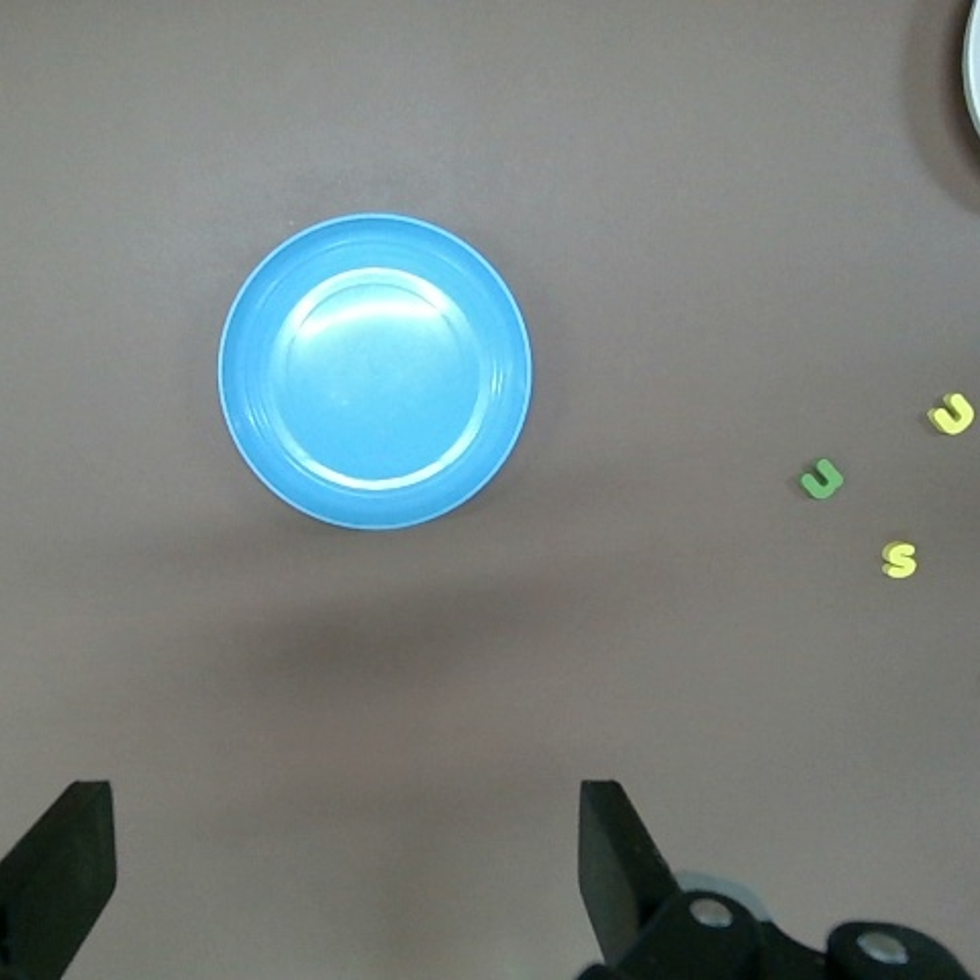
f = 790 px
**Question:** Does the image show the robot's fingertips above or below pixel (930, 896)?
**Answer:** Above.

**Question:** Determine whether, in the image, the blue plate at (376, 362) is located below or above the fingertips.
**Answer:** Above.

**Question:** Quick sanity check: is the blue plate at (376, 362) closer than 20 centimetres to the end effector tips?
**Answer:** No.

